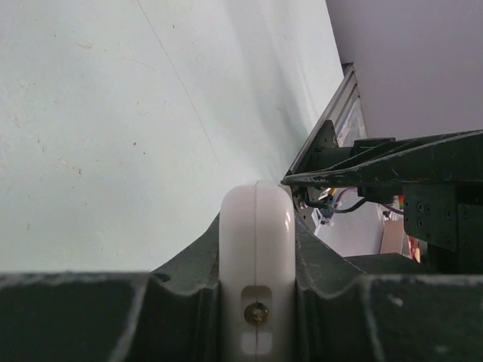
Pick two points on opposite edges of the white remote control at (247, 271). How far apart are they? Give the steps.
True span ≈ 1.8 cm
Edges: (218, 271), (294, 271)
Apparent span = 294 − 218 = 76 px
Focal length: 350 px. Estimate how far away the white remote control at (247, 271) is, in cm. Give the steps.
Distance = focal length × true span ÷ apparent span = 350 × 1.8 ÷ 76 = 8.3 cm
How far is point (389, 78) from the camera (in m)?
0.720
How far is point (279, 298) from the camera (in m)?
0.075
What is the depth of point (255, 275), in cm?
7.6
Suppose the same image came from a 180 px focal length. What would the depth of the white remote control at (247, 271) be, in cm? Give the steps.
Distance = focal length × true span ÷ apparent span = 180 × 1.8 ÷ 76 = 4.3 cm
